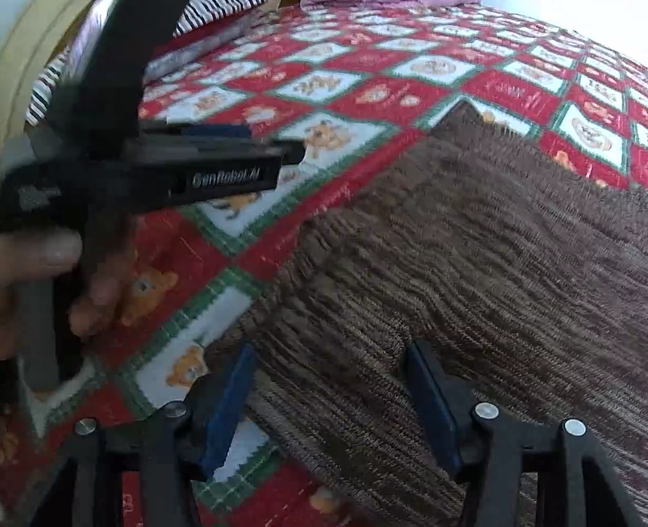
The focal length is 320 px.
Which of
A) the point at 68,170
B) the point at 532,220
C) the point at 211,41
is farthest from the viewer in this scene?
the point at 211,41

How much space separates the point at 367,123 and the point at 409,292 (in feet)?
0.548

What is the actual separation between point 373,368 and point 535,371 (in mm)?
70

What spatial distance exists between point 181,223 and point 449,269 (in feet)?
0.548

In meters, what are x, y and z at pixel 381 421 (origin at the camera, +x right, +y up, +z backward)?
(0.021, -0.057, -0.105)

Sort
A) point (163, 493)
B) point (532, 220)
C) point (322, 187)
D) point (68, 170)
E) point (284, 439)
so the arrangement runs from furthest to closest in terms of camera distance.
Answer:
point (322, 187) > point (532, 220) > point (284, 439) > point (68, 170) > point (163, 493)

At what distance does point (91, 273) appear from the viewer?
0.405ft

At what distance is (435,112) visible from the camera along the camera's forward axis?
24.6cm

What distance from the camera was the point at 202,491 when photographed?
102 mm

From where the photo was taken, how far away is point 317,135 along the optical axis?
0.803 feet

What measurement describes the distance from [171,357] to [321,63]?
0.394 m

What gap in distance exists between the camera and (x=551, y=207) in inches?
6.14

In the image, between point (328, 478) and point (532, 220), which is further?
point (532, 220)

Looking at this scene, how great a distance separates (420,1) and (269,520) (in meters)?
0.995

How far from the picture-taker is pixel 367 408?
0.359 ft

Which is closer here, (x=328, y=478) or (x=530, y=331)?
(x=328, y=478)

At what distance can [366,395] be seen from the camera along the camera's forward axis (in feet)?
0.370

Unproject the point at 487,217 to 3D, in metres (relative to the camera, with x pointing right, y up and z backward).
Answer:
(0.089, 0.025, -0.157)

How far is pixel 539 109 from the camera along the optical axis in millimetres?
241

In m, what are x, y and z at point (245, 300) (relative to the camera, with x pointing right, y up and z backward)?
(-0.039, -0.018, -0.154)

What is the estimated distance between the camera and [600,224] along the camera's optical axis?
143mm

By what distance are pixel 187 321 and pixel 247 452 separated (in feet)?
0.239

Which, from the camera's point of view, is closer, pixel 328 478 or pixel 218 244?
pixel 328 478
